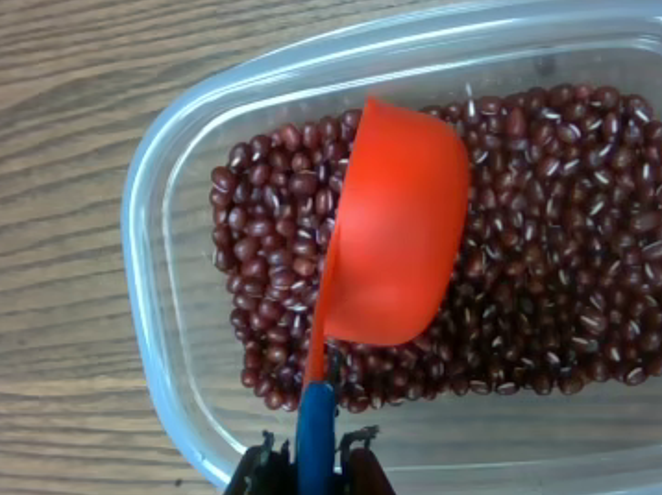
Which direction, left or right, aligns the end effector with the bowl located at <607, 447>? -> right
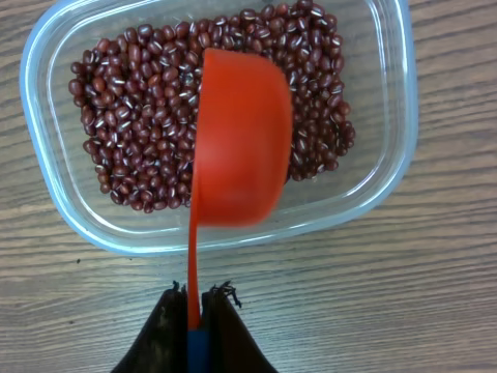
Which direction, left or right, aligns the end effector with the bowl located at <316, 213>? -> right
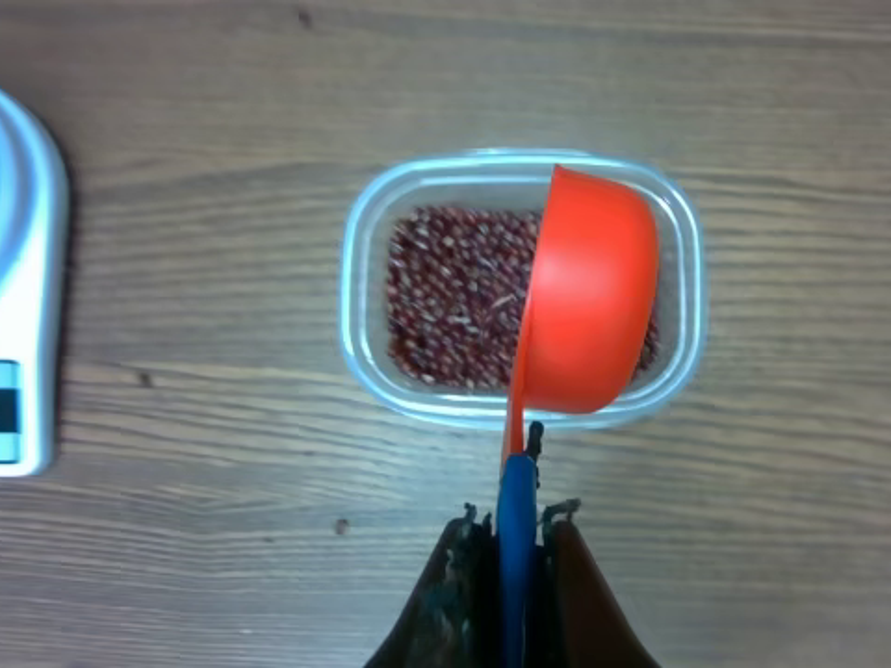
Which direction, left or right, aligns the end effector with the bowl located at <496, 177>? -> left
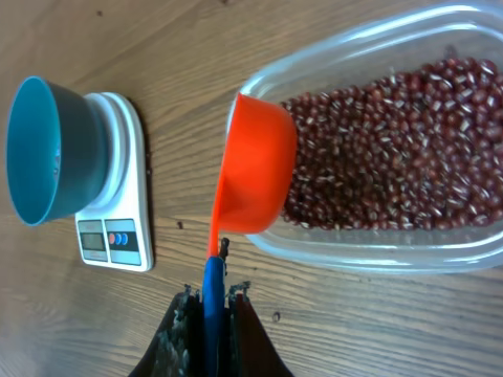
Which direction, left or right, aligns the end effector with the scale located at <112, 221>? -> left
